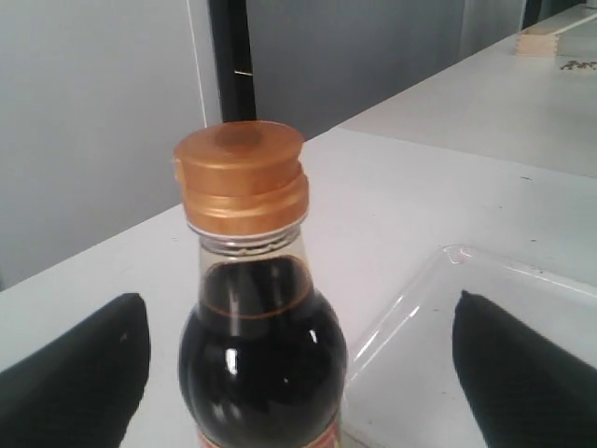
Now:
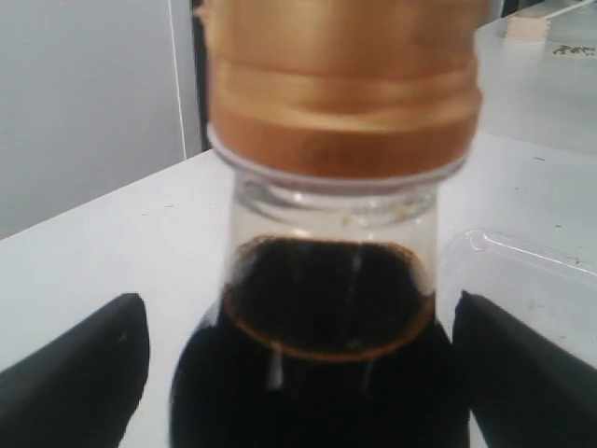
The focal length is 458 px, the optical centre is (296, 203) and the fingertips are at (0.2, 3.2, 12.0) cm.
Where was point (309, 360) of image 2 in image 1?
[250, 318]
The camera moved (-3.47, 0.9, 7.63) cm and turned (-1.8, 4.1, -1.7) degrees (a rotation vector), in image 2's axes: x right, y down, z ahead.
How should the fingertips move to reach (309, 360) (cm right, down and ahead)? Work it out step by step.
Match in image 1: (250, 318)
Lens distortion: small
With the camera's turn undone = (250, 318) rotated by (1.8, -4.1, 1.7) degrees = (214, 302)
Shift in x = 214 - 309 = -95 px
Pixels from centre = 214 - 296 = -82 px
Depth = (focal length * move right - pixels from centre * move ahead) / shift = (458 * (-3.47) - (-82) * 7.63) / (-95) = (-1589.26 - (-625.66)) / (-95) = -963.6 / (-95) = 10.1 cm
Right of the camera = (x - centre x) * depth / focal length = (309 - 296) * 10.1 / 458 = 0.3 cm
Down from the camera = (y - centre y) * depth / focal length = (360 - 203) * 10.1 / 458 = 3.5 cm
Offset = (right, down, depth) - fingertips = (0.3, 3.5, 10.1) - (0.2, 3.2, 12.0) = (0.1, 0.3, -1.9) cm
Between the fingers? yes
